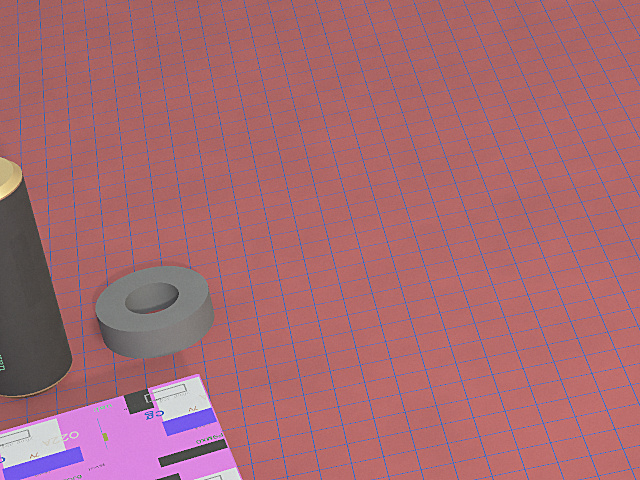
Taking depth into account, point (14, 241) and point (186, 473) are 0.6 ft apart.
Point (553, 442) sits 3.7 ft from the camera.
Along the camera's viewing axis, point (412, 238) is 4.3 ft out.
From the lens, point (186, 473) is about 3.5 ft away.
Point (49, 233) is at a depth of 4.6 ft.
